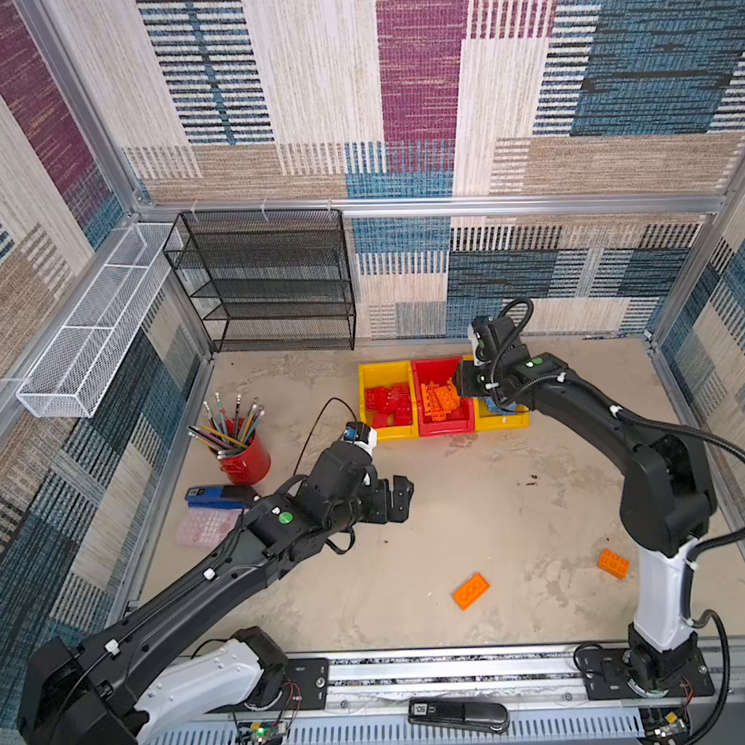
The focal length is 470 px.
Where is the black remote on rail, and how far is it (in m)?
(455, 713), 0.677 m
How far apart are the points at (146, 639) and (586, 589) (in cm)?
71.0
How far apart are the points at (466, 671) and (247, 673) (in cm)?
36.3
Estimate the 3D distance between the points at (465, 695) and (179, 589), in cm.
50.4
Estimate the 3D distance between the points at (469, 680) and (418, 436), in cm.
45.2
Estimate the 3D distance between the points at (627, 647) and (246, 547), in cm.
57.6
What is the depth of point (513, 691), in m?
0.743
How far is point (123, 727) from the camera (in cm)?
40.0
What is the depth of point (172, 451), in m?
1.090
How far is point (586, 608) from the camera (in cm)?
82.3
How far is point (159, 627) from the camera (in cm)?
43.7
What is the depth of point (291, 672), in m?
0.755
